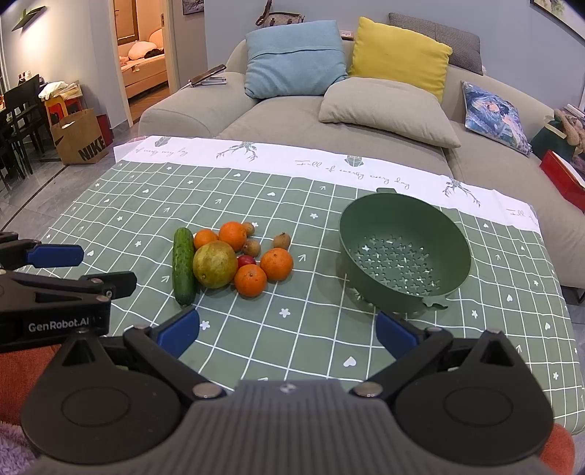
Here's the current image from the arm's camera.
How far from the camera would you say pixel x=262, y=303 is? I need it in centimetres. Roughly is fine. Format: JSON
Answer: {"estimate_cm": 36}
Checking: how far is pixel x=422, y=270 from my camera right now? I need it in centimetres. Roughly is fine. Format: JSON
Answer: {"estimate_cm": 41}
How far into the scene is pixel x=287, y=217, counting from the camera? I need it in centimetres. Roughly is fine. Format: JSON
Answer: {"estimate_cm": 49}
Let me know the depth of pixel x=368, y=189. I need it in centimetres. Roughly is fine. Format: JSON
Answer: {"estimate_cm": 56}
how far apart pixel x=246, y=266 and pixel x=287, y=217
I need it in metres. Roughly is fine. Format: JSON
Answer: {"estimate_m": 0.15}
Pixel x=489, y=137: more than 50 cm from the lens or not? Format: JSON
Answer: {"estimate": true}
